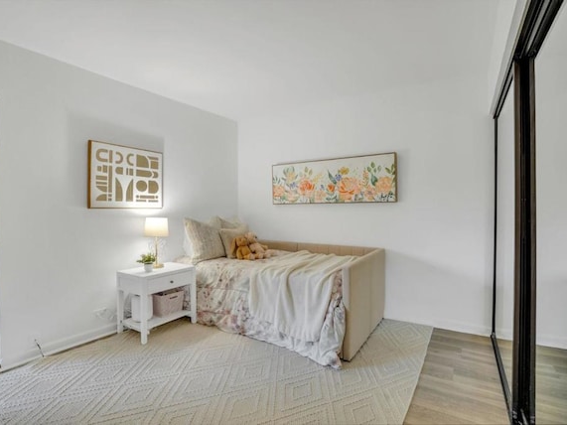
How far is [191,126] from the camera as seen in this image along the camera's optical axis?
12.3 feet

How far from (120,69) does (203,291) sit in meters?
2.24

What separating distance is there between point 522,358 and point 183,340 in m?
2.43

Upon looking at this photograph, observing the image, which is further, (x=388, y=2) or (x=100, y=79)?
(x=100, y=79)

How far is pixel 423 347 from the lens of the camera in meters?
2.67

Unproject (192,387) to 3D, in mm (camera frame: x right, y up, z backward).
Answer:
(-608, -1165, -2041)

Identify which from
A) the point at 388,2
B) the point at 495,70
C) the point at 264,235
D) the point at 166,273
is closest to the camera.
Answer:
the point at 388,2

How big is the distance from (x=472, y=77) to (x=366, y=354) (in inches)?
105

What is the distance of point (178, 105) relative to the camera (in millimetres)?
3587

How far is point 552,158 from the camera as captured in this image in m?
1.19

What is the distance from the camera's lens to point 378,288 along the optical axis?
312cm

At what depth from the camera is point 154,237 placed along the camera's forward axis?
3315 mm

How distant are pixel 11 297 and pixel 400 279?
11.3ft

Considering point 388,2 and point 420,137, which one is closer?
point 388,2

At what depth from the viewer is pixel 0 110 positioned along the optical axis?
2.21 meters

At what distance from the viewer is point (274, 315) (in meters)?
2.64

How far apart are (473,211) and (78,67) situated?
3.79m

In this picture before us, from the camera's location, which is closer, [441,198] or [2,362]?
[2,362]

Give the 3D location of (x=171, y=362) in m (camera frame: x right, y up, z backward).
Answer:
(-0.86, -1.16, -2.35)

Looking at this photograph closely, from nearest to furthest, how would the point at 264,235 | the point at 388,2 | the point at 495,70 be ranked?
the point at 388,2 → the point at 495,70 → the point at 264,235

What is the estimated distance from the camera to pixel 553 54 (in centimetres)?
116

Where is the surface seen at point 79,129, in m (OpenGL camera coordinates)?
(-1.81, 0.74, -2.70)

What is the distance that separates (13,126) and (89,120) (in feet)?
1.94
